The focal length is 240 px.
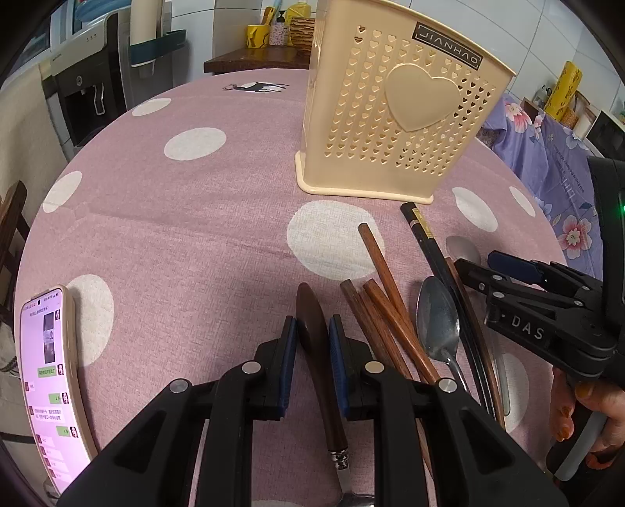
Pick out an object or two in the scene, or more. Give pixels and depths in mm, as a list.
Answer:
- dark wooden-handled utensil (314, 351): 116 mm

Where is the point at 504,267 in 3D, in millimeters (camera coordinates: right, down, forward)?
(164, 5, 157)

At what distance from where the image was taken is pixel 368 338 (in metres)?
0.131

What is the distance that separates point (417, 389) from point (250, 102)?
36.4 cm

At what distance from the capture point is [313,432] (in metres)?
0.100

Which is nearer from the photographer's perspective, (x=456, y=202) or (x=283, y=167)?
(x=283, y=167)

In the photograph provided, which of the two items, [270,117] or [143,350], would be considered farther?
[270,117]

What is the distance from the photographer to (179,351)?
0.110 meters

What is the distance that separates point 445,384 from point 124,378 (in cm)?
15.7

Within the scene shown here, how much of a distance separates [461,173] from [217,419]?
1.164 feet

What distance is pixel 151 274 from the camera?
130 millimetres

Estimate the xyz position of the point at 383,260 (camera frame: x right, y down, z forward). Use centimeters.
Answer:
(4.8, -0.1, 15.8)

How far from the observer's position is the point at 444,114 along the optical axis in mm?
124

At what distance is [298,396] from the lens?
110mm

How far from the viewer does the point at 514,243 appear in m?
0.212

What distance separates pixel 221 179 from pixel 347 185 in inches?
4.10

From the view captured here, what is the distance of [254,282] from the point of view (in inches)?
5.50
